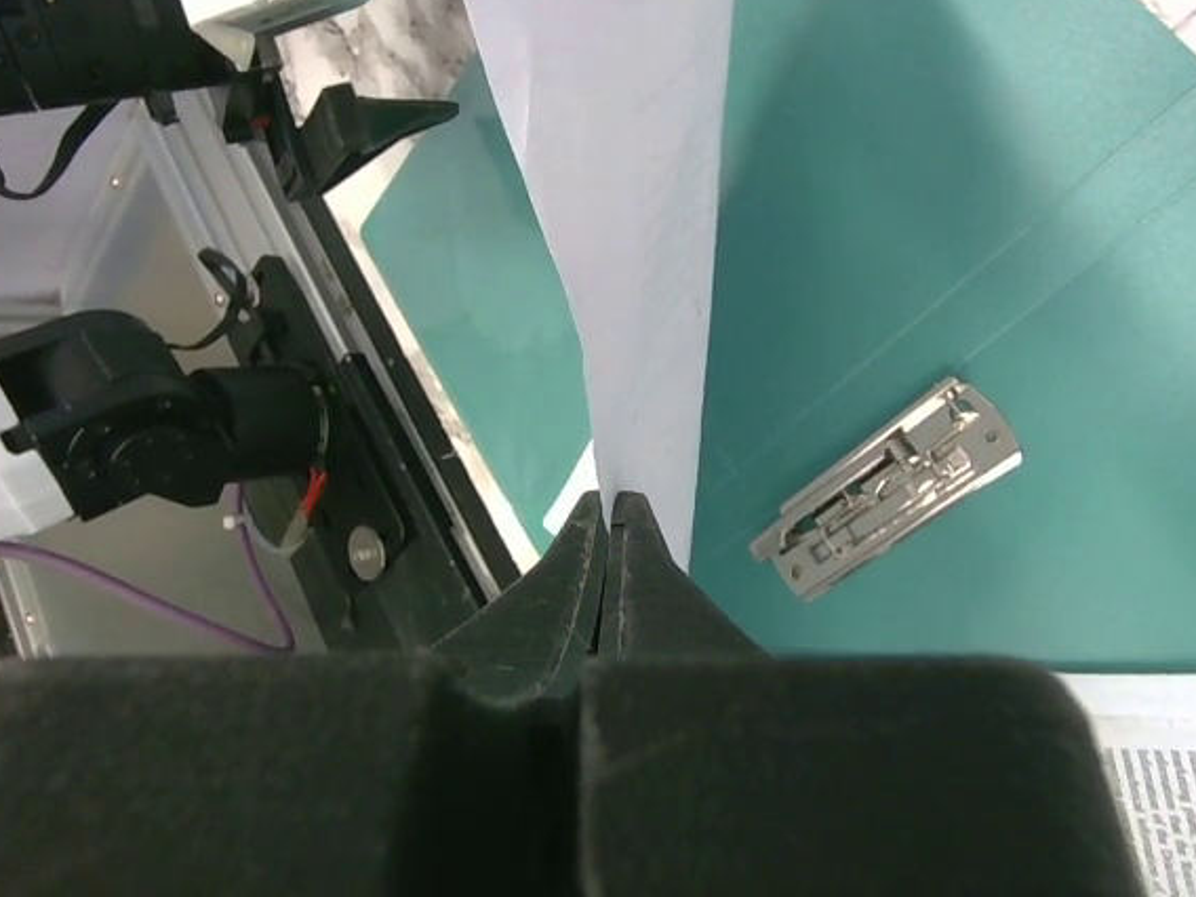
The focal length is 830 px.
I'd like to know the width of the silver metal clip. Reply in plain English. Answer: Best guess: 0.033 m.
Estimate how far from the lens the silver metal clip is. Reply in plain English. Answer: Estimated at 0.274 m.
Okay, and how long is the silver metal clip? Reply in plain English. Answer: Around 0.098 m long.
